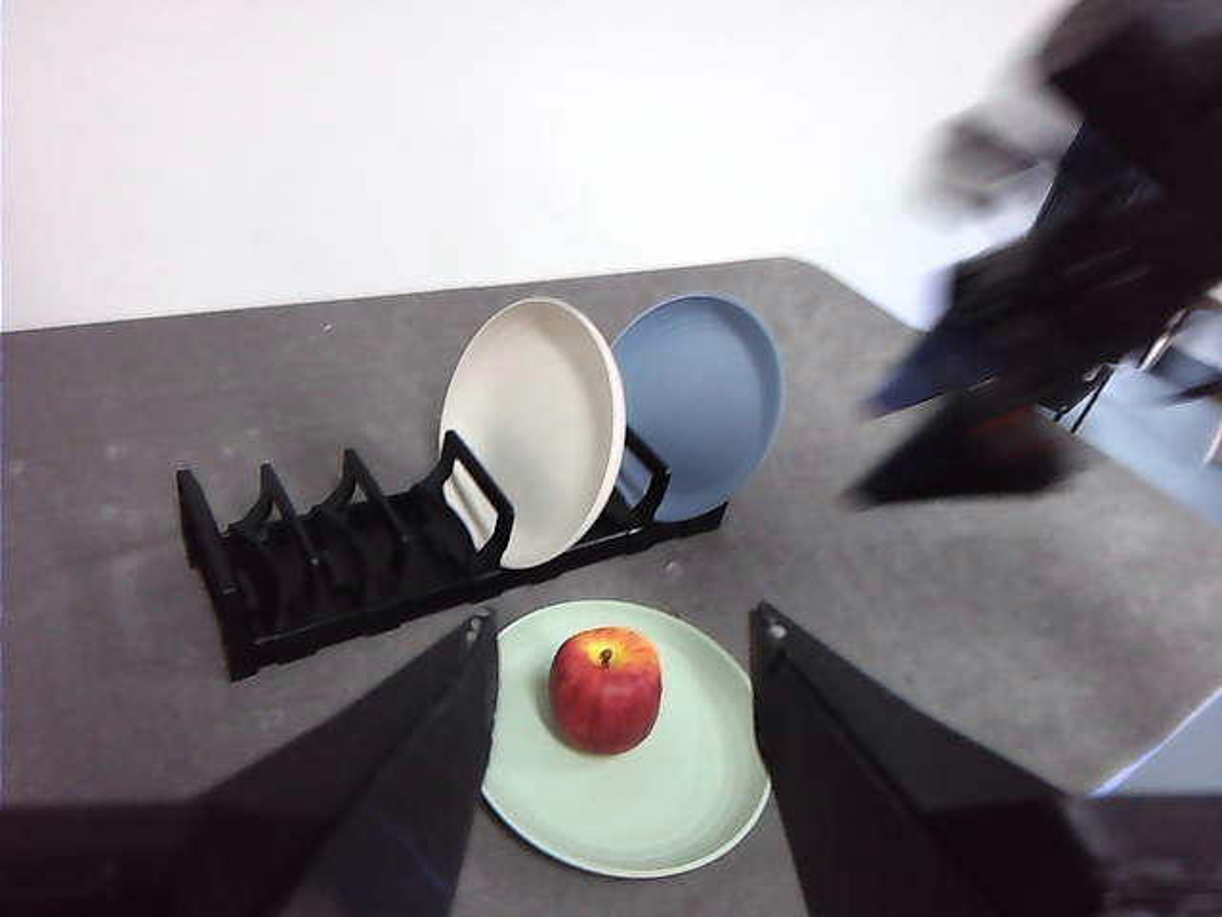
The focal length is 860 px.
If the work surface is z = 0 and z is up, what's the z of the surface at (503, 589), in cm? Its height is 0.0 centimeters.
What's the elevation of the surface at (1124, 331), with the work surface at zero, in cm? It's 34.6 centimeters up.
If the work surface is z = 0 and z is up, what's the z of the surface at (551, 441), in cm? Its height is 8.9 centimeters.
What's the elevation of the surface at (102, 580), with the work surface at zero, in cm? Its height is 0.0 centimeters.
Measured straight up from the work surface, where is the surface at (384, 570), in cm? Its height is 1.5 centimeters.
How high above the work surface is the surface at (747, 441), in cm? It's 10.6 centimeters up.
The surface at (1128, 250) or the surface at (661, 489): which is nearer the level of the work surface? The surface at (661, 489) is lower.
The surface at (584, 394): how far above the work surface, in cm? Its height is 13.8 centimeters.
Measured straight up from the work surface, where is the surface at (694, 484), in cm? It's 5.8 centimeters up.
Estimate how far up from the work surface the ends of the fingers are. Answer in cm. The drop is 37.6 centimeters.
